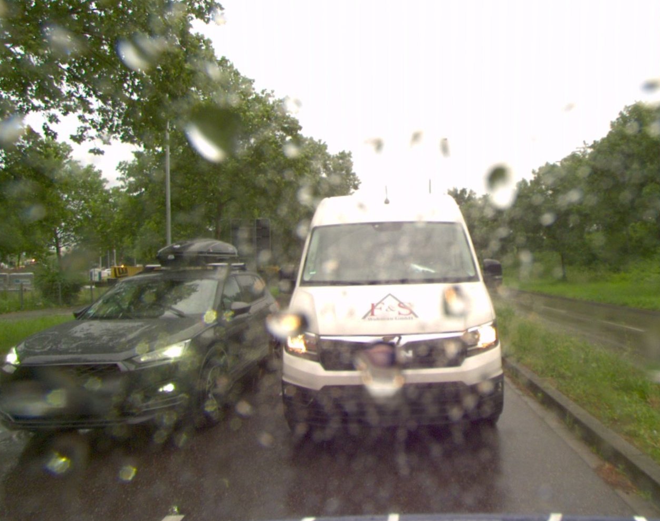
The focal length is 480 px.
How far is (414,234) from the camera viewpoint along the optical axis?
16.9 feet

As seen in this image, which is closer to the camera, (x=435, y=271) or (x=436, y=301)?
(x=436, y=301)

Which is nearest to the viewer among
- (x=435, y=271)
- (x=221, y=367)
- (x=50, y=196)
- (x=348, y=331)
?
(x=348, y=331)

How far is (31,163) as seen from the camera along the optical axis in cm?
1470

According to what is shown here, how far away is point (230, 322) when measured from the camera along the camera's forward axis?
18.4ft

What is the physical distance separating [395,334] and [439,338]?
0.36 meters

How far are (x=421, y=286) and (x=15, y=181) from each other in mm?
14145

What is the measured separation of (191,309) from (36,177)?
964 centimetres

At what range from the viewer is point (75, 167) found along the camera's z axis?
45.5m

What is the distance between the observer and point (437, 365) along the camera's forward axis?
372cm

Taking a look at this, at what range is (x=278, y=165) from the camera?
2446 cm

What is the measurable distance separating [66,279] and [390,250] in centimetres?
2551

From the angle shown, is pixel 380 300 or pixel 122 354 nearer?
pixel 380 300

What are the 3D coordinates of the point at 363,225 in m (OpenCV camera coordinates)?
(0.41, -0.38, 5.40)

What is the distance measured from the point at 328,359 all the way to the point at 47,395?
99.5 inches

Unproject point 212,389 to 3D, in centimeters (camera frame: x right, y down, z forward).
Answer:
(-118, 135, 518)

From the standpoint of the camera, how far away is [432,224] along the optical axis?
531 centimetres

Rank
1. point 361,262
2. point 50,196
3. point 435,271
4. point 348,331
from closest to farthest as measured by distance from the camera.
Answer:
point 348,331 < point 435,271 < point 361,262 < point 50,196

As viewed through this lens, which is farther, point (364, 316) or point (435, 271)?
point (435, 271)

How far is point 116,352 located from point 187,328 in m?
0.91

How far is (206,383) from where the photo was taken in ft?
16.3

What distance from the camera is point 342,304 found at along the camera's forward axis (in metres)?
4.45

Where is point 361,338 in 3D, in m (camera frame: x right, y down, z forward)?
(0.27, 0.64, 3.88)
